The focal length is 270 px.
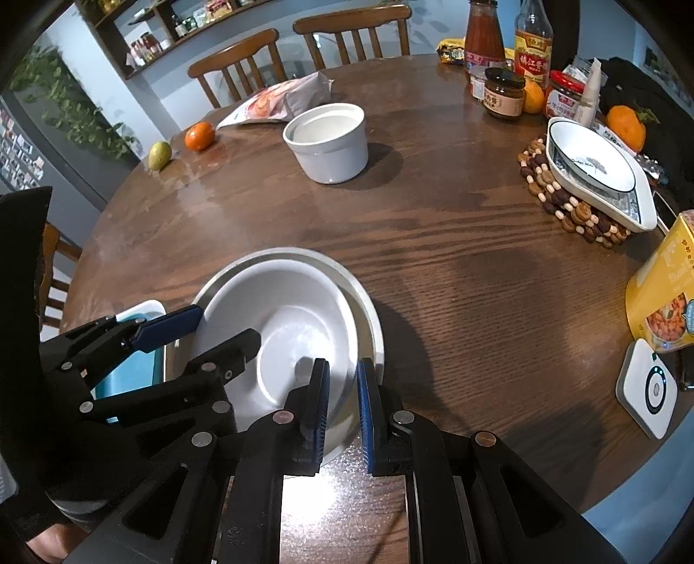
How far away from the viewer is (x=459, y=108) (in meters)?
0.30

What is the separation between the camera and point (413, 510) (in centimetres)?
4.8

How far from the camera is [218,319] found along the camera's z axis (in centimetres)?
16.7

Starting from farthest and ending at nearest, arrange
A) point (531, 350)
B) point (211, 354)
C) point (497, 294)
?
point (497, 294), point (531, 350), point (211, 354)

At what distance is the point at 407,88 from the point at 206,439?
20.24 inches

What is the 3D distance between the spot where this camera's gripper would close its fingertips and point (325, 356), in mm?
31

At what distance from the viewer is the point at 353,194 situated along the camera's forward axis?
0.846 feet

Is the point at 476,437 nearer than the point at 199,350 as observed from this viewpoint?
Yes

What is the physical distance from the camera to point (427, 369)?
0.17 metres

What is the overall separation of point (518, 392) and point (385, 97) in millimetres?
442

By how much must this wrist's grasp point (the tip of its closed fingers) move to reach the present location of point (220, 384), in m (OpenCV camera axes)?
(-0.056, 0.003, -0.024)

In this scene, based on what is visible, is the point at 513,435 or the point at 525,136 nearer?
the point at 513,435

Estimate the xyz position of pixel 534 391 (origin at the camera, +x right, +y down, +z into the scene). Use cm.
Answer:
(13.6, 6.8, 14.7)

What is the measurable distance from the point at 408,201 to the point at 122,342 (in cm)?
25.6

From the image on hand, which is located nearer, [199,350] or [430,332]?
[199,350]

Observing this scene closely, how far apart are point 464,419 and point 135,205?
638 mm

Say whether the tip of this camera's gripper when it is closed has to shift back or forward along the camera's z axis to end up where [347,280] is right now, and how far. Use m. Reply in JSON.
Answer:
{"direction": "forward", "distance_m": 0.020}

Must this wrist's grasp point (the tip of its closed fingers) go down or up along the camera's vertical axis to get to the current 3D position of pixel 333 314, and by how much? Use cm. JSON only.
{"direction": "up", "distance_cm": 2.6}

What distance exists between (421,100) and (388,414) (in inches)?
17.15

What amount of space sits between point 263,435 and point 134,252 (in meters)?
0.42

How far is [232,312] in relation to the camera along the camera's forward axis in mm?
172

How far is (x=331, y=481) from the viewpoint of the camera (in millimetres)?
155

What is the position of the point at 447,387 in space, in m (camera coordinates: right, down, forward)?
(0.071, 0.062, 0.166)

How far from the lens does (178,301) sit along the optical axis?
0.26 metres

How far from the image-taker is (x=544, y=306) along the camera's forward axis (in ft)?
0.56

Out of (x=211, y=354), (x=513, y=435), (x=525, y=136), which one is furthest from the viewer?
(x=525, y=136)

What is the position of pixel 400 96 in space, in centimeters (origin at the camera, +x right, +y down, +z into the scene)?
(9.0, -32.7, 34.0)
